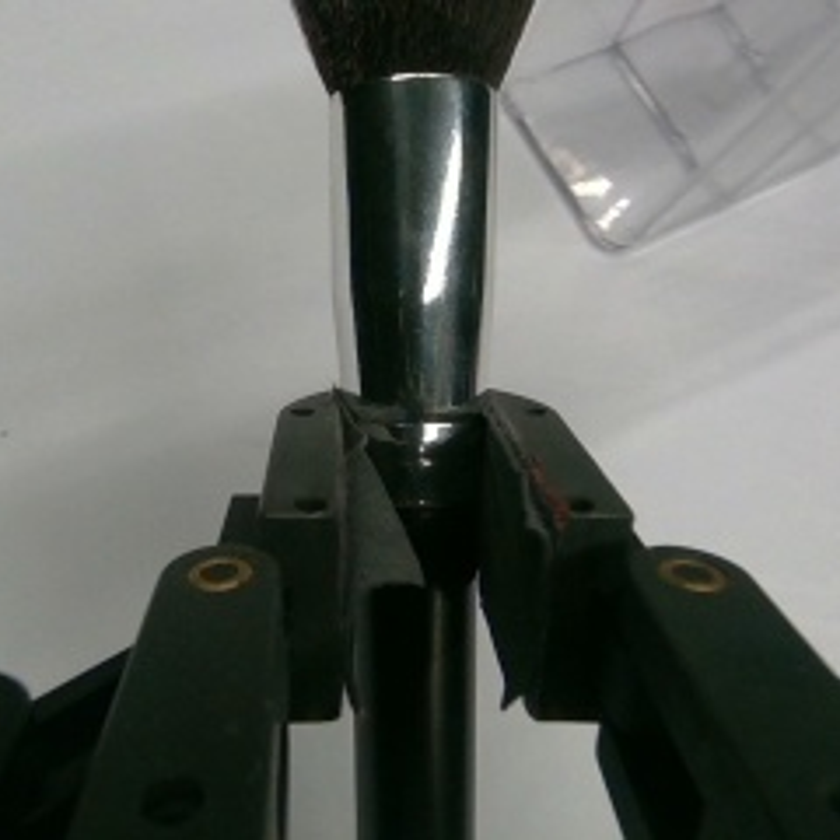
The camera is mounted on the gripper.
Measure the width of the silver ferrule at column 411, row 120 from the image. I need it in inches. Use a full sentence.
The silver ferrule at column 411, row 120 is approximately 0.7 in in width.
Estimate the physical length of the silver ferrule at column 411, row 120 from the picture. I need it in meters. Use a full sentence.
The overall length of the silver ferrule at column 411, row 120 works out to 0.036 m.
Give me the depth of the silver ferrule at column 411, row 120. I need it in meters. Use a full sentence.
The camera is separated from the silver ferrule at column 411, row 120 by 0.080 m.
